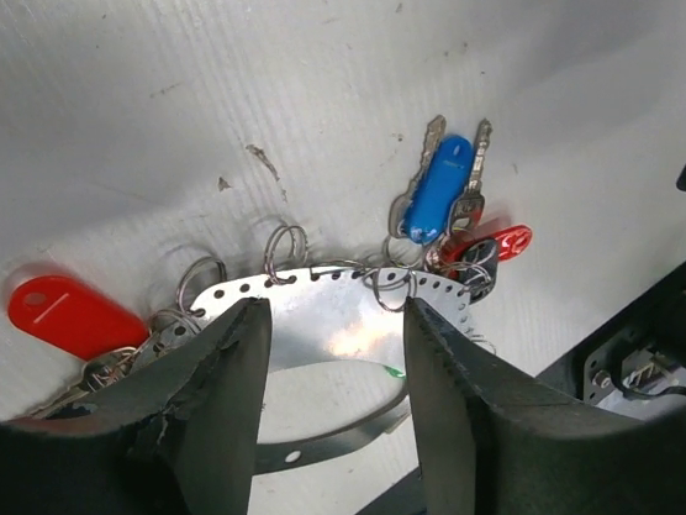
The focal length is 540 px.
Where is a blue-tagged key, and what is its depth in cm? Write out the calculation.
Position in the image: (443, 182)
Opposite edges: (416, 242), (463, 139)
Apparent span = √((463 − 416)² + (242 − 139)²) = 113 px
Real span ≈ 4.8 cm
Distance = focal length × real span / apparent span = 540 × 4.8 / 113 = 22.9 cm
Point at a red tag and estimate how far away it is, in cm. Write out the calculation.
Position in the image: (58, 310)
Opposite edges: (16, 288), (132, 346)
Apparent span = √((132 − 16)² + (346 − 288)²) = 130 px
Real span ≈ 4.3 cm
Distance = focal length × real span / apparent span = 540 × 4.3 / 130 = 17.9 cm
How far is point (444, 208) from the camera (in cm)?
23.3
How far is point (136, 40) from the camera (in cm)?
15.3
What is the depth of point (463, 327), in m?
0.280
